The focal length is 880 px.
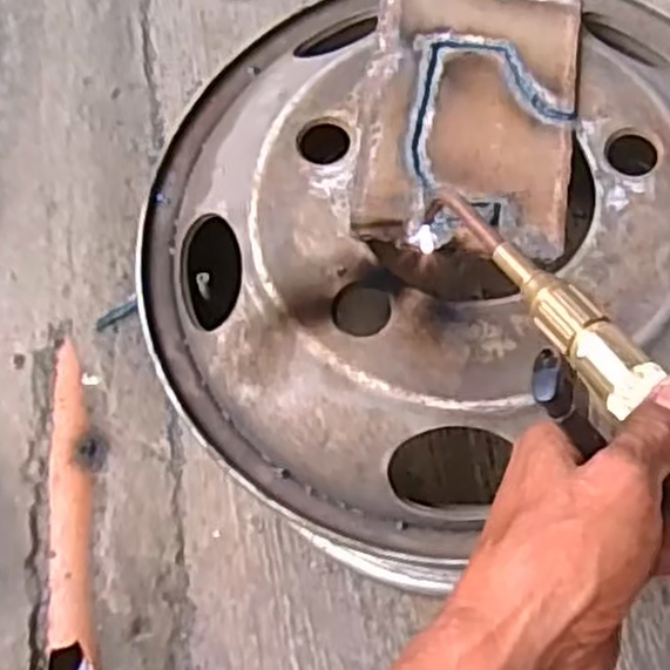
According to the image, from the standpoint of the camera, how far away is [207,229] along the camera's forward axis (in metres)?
0.588

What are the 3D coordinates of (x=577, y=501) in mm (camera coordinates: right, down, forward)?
(79, 54, 278)

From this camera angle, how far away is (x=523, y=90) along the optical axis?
1.806ft

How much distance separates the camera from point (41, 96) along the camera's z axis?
0.871m

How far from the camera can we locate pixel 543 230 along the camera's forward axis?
51.1cm

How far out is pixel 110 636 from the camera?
0.669 meters

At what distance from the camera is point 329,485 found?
519 mm

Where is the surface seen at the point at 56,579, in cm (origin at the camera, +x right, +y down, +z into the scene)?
(-19.3, 17.3, 68.7)

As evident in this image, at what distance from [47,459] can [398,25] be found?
16.62 inches

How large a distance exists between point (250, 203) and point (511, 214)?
0.164m

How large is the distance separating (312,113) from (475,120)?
107 millimetres

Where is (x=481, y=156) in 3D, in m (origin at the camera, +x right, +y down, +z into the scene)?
(0.092, -0.112, 0.535)

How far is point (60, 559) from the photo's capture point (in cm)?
69.3

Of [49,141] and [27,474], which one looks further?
[49,141]

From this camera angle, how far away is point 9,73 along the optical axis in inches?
35.32

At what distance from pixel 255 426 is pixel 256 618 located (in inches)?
7.71

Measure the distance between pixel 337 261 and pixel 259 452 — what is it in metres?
0.123

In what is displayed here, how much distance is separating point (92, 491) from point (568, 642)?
51.0 cm

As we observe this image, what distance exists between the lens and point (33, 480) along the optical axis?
0.719 metres
